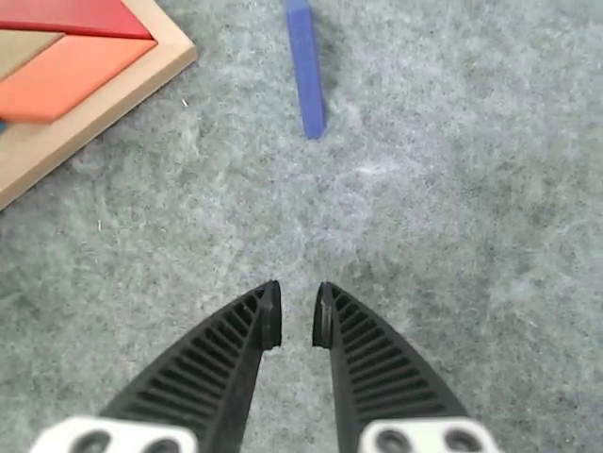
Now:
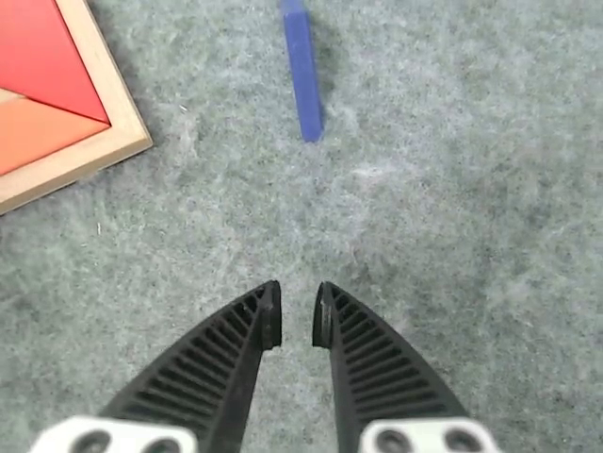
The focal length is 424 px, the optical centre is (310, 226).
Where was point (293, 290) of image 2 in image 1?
[295, 288]
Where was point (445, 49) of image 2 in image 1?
[449, 46]
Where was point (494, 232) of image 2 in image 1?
[497, 231]
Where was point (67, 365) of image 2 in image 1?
[67, 363]
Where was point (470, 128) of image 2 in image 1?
[474, 126]
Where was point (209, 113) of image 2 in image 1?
[211, 110]
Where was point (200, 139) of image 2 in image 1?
[201, 136]
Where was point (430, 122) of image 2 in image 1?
[433, 119]
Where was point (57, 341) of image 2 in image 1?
[57, 338]
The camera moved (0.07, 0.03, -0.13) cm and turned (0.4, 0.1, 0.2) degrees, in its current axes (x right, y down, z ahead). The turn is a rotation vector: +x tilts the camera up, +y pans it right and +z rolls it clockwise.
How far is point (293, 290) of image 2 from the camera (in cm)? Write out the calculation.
Same point in image 1: (295, 288)
Lens distortion: small
With the camera's turn undone = (295, 288) rotated by (-0.4, -0.1, -0.2) degrees = (294, 291)
Shift in x = 294 - 293 = 1 px, too small to triangulate
Estimated depth ~ 16.6 cm
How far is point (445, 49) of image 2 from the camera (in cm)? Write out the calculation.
Same point in image 1: (449, 46)
Lens distortion: small
With the camera's turn undone = (449, 46) rotated by (-0.4, -0.1, -0.2) degrees = (447, 49)
Shift in x = 447 - 445 = 2 px, too small to triangulate
Estimated depth ~ 18.9 cm
